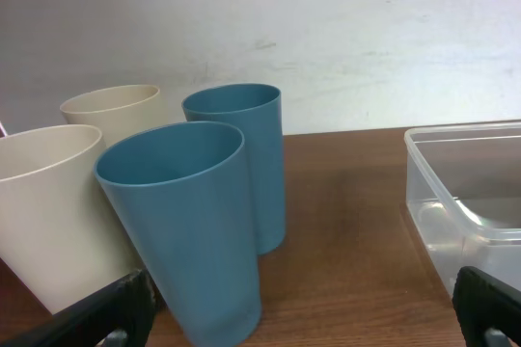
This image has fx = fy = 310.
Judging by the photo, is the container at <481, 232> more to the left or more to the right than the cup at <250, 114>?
right

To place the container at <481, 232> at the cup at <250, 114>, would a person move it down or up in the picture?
up

